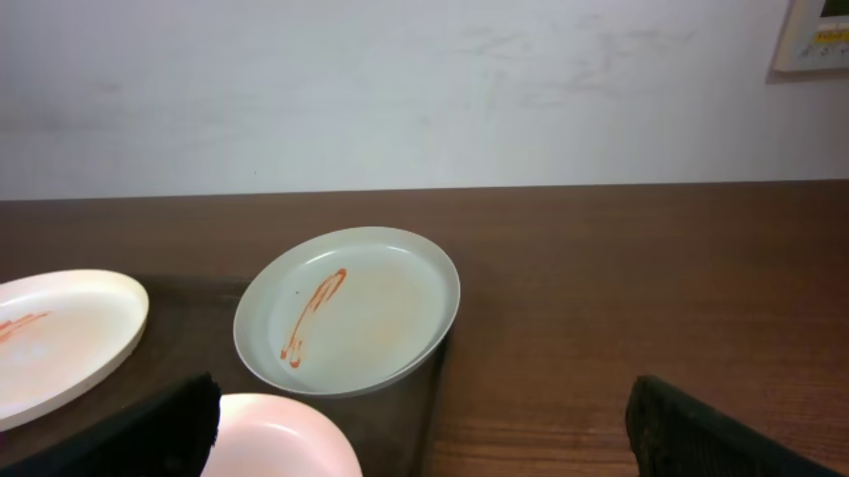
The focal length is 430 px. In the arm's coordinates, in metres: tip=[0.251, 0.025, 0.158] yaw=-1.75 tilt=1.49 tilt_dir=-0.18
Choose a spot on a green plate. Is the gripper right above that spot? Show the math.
Green plate: pixel (353, 312)
Spot straight below the gripper: below the image
Gap right in the image ~ -0.074 m
Gap up in the image ~ 0.237 m
Image right, in the arm's axes = (cos(yaw), sin(yaw)) = (cos(-1.75), sin(-1.75)) = (-0.178, -0.984)
Image up, in the arm's axes = (-sin(yaw), cos(yaw)) = (0.984, -0.178)
Move = gap right * image right + gap up * image up = -0.074 * (-0.178, -0.984) + 0.237 * (0.984, -0.178) = (0.246, 0.031) m
Goal = tip + move = (0.251, 0.025) + (0.246, 0.031) = (0.497, 0.056) m
Distance to move = sqrt(0.246**2 + 0.031**2) = 0.248 m
Lined up (within 0.02 m)? 0.248 >= 0.02, so no
